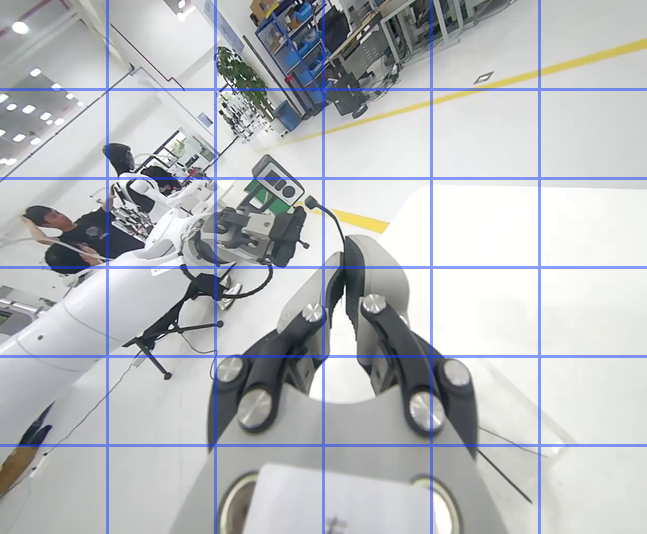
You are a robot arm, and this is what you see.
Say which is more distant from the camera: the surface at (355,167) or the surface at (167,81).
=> The surface at (167,81)
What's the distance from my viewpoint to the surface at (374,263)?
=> Approx. 0.10 m
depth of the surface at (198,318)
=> Approx. 2.45 m
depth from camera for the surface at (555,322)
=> Approx. 0.27 m
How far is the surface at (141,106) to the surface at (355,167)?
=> Approx. 5.83 m
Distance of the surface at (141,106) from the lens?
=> Approx. 5.05 m
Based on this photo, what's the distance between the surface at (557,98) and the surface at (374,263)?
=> Approx. 2.04 m
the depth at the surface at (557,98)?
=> Approx. 1.38 m
